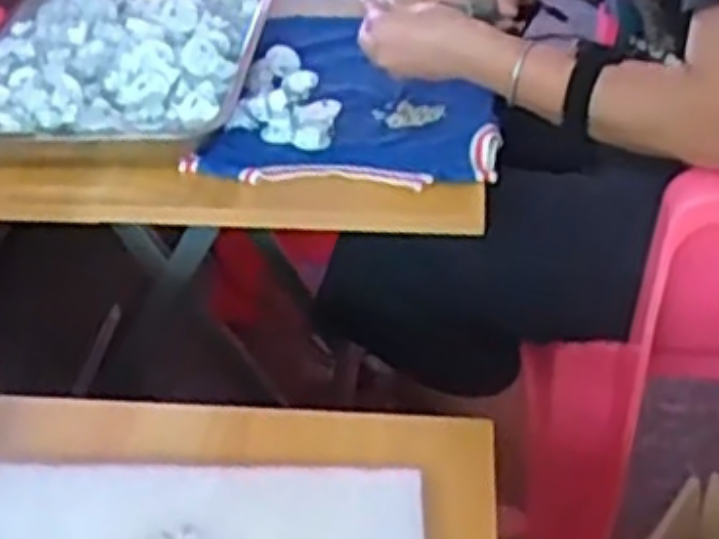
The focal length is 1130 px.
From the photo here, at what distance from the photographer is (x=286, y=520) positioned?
608 mm

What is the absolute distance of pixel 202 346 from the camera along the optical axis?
1.167 m

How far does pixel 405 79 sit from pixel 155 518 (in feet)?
1.753

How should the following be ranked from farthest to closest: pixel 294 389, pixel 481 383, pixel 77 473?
pixel 294 389, pixel 481 383, pixel 77 473

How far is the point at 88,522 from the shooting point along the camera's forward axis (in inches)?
23.76

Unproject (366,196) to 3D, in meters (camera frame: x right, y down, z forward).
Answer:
(0.005, -0.060, 0.923)

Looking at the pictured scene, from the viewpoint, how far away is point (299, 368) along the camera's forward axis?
1380 millimetres

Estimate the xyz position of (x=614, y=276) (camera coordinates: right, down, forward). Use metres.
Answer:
(0.218, 0.006, 0.983)

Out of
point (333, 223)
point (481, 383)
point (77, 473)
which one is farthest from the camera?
point (481, 383)

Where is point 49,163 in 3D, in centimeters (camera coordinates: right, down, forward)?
(-26.6, -9.1, 95.4)

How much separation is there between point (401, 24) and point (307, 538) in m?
0.532

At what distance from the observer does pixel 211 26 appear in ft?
3.441

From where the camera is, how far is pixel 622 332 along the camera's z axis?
1.049 meters

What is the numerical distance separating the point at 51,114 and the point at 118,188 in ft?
0.299

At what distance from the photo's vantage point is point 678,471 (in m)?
1.307

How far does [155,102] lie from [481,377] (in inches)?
16.74

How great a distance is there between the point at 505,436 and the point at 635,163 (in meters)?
0.326

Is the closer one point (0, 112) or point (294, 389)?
point (0, 112)

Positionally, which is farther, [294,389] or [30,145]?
[294,389]

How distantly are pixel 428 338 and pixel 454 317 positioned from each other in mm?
57

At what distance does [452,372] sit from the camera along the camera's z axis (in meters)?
1.133

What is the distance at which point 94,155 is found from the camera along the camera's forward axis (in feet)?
3.151

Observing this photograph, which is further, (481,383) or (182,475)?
(481,383)
